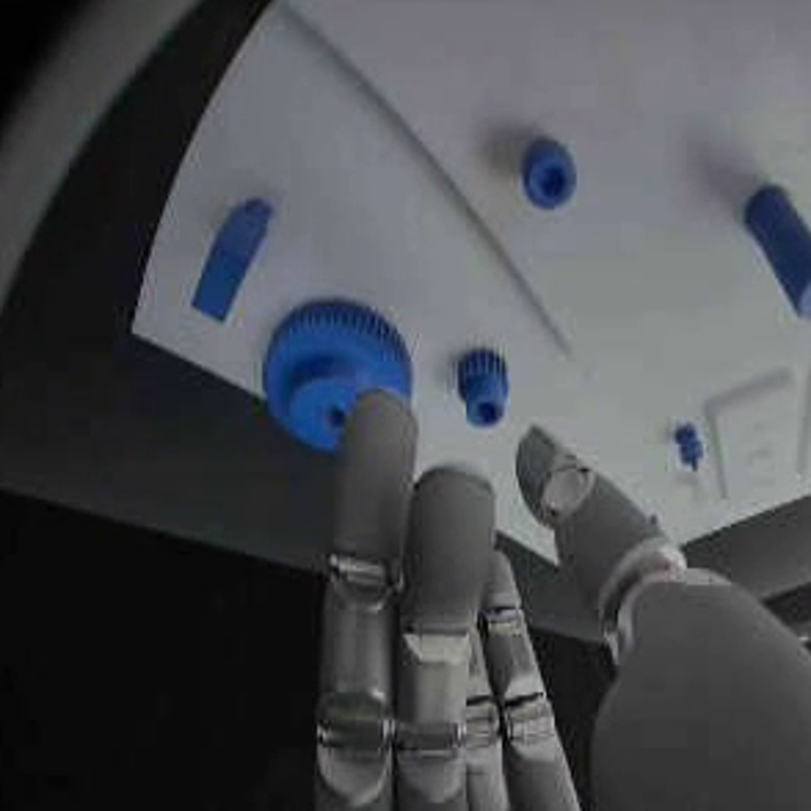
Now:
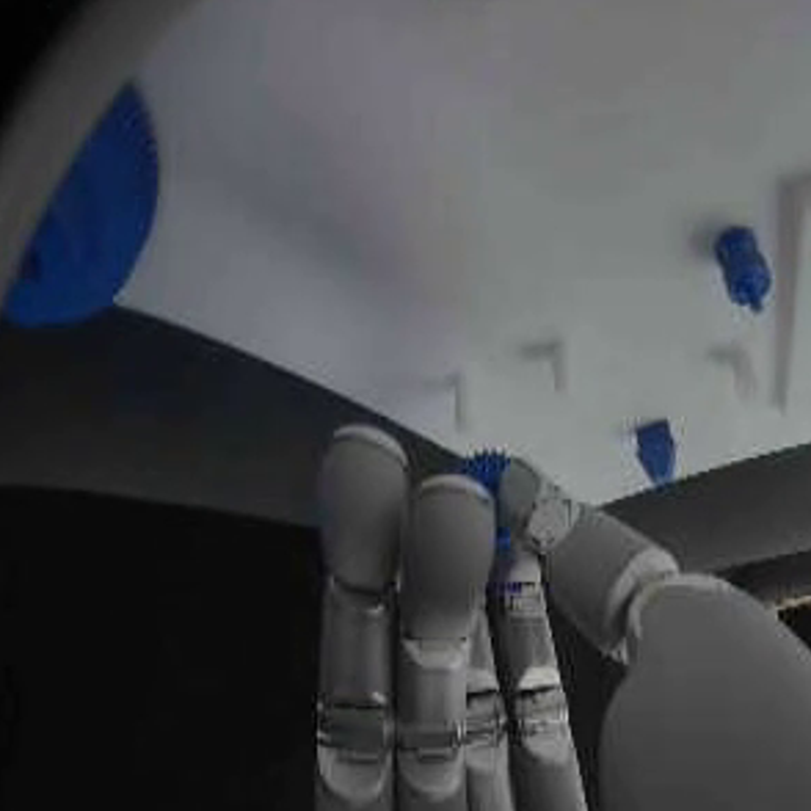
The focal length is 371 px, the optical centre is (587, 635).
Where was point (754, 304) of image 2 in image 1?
[695, 467]
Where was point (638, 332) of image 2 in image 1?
[636, 477]
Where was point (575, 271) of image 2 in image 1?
[604, 455]
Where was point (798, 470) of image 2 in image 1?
[753, 533]
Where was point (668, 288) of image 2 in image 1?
[652, 456]
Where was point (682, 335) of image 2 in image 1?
[660, 475]
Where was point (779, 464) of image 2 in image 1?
[737, 532]
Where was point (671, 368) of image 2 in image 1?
[655, 491]
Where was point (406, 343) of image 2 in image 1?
[510, 489]
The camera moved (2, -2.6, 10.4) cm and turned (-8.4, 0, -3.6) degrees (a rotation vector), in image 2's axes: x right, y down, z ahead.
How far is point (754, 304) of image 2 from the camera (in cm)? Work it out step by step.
In image 1: (695, 467)
Lens distortion: too large to triangulate
Estimated depth ≈ 8.5 cm
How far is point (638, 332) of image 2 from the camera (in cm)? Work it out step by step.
In image 1: (636, 477)
Lens distortion: too large to triangulate
Estimated depth ≈ 11.9 cm
